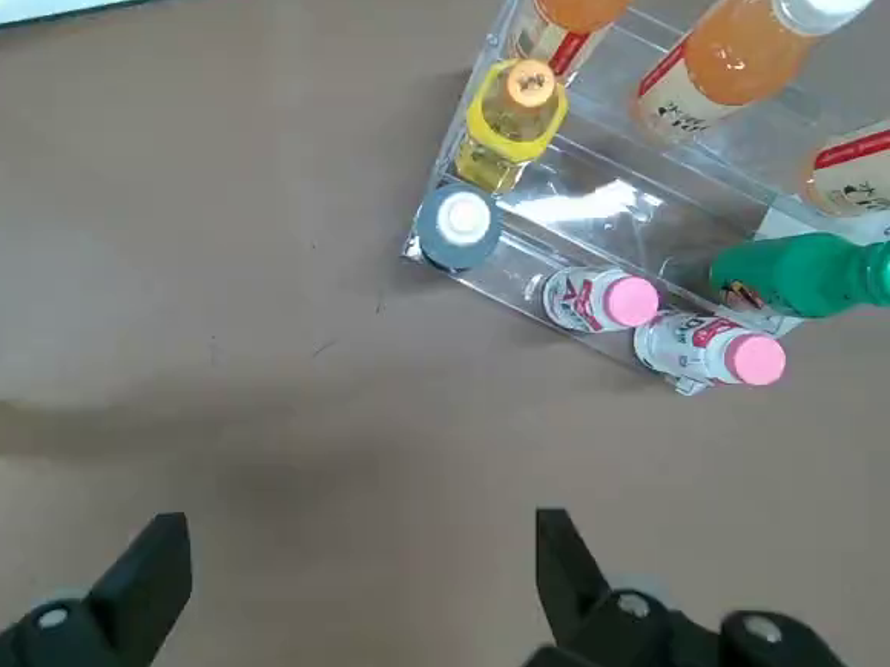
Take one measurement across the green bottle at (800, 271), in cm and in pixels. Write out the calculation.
Actual size: about 6.1 cm
Edges: (800, 235), (800, 316)
Apparent size = 316 - 235 = 81 px
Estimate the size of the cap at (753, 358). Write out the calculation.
Actual size: about 4.3 cm
Edges: (726, 358), (784, 358)
Apparent size = 784 - 726 = 58 px
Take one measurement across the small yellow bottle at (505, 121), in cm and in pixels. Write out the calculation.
Actual size: about 5.8 cm
Edges: (472, 103), (547, 145)
Apparent size = sqrt((547 - 472)^2 + (145 - 103)^2) = 86 px
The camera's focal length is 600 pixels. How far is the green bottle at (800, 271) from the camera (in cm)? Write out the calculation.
Distance from the camera = focal length * actual size / apparent size = 600 * 6.1 / 81 = 45.2 cm
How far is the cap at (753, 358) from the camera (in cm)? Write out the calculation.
Distance from the camera = focal length * actual size / apparent size = 600 * 4.3 / 58 = 44.5 cm
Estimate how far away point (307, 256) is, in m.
0.67
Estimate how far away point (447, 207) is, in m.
0.44
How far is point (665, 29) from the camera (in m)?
0.45
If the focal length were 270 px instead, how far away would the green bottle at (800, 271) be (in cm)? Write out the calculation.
Distance from the camera = focal length * actual size / apparent size = 270 * 6.1 / 81 = 20.3 cm
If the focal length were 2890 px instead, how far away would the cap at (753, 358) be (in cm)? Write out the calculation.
Distance from the camera = focal length * actual size / apparent size = 2890 * 4.3 / 58 = 214.3 cm
